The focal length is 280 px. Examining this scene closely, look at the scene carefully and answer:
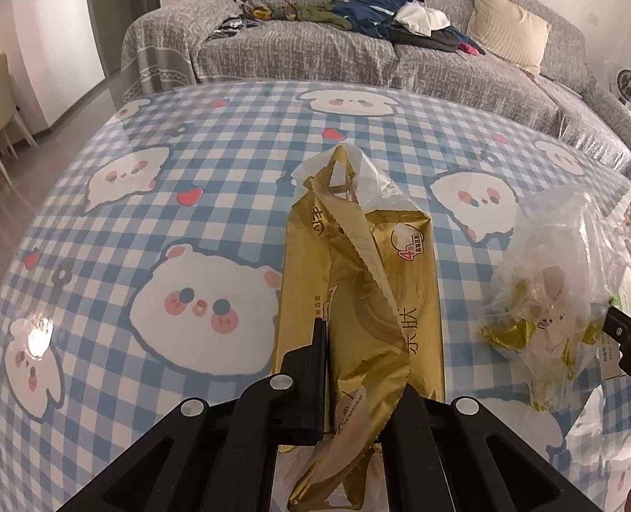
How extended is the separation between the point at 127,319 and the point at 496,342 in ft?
0.74

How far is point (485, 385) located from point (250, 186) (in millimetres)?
217

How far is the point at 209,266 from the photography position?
17.4cm

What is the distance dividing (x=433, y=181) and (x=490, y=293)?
11.1 centimetres

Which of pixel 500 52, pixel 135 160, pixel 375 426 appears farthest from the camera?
pixel 500 52

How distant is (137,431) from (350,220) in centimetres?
16.1

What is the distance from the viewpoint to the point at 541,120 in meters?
0.69

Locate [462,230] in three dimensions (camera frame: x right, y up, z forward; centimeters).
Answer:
(11.3, 2.0, 19.7)

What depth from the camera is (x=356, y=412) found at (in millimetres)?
70

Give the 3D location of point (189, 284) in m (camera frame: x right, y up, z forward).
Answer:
(-0.080, -0.017, 0.167)

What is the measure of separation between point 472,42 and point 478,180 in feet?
3.73

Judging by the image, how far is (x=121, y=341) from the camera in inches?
5.60

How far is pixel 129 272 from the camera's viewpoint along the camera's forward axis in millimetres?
169

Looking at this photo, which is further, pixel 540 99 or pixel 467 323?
pixel 540 99

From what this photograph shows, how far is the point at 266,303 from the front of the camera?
6.37 inches

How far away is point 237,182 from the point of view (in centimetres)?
21.7

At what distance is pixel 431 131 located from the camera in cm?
27.5

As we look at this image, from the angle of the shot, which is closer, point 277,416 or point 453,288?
point 277,416

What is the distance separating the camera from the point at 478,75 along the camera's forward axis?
2.112 ft

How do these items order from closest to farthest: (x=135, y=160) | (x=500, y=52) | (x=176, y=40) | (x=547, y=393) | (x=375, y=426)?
(x=375, y=426) → (x=547, y=393) → (x=135, y=160) → (x=176, y=40) → (x=500, y=52)

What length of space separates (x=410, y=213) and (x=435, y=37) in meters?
1.00

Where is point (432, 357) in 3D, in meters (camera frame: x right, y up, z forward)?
(0.054, -0.048, 0.119)

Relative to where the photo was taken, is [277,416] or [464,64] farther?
[464,64]
